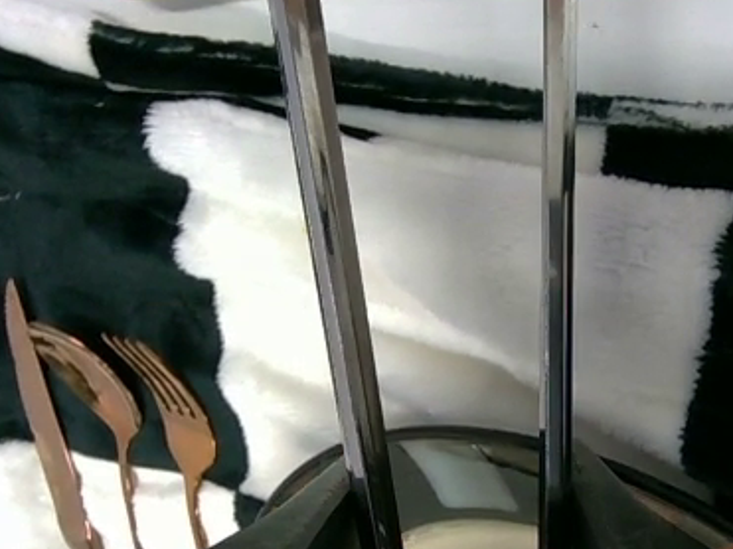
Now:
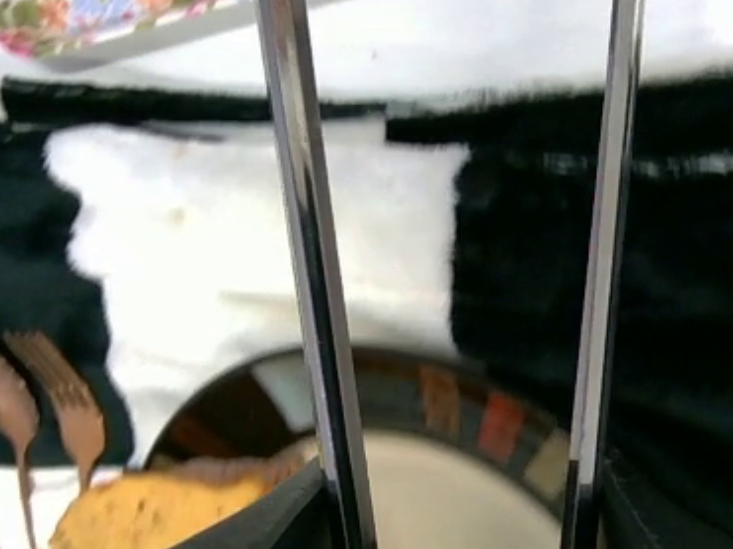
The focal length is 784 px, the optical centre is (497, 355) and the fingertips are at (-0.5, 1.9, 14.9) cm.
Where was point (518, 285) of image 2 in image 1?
out of view
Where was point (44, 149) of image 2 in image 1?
[144, 123]
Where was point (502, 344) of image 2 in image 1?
out of view
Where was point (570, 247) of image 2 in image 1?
out of view
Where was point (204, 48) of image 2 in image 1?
out of view
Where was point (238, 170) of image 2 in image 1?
[396, 184]
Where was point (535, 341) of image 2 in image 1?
out of view
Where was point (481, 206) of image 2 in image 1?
out of view
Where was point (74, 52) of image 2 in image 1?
out of view
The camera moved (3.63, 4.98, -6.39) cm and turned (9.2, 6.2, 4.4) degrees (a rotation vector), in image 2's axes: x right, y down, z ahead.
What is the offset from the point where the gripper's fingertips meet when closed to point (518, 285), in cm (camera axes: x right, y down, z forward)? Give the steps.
Match in image 1: out of view, so can't triangulate
Estimated depth: about 21.6 cm
Right of the camera = (x - centre x) * depth / focal length = (518 - 497) * 21.6 / 784 = 0.6 cm
Down from the camera = (y - centre y) * depth / focal length = (285 - 355) * 21.6 / 784 = -1.9 cm
From the fingertips = (right, down, depth) - fingertips = (0.6, -1.9, 21.6) - (-0.5, 1.9, 14.9) = (1.1, -3.8, 6.7) cm
If I closed now, would that point be between the fingertips? no
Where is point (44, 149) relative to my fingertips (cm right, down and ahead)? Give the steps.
Match in image 1: (144, 123)
Lens distortion: small
With the camera's turn undone = (144, 123) rotated by (-9.2, -6.2, -4.4) degrees = (37, 277)
Shift in y = 277 - 149 = 128 px
Pixels from centre = 277 - 355 = -78 px
Depth = (focal length * move down - pixels from centre * move ahead) / shift = (784 * 4.98 - (-78) * (-6.39)) / 128 = (3904.32 - 498.42) / 128 = 3405.9 / 128 = 26.6 cm
Right of the camera: about -15.6 cm
Down from the camera: about -7.1 cm
From the fingertips = (right, down, depth) - fingertips = (-15.6, -7.1, 26.6) - (-0.5, 1.9, 14.9) = (-15.1, -9.0, 11.7) cm
If I closed now, would that point be between the fingertips? no
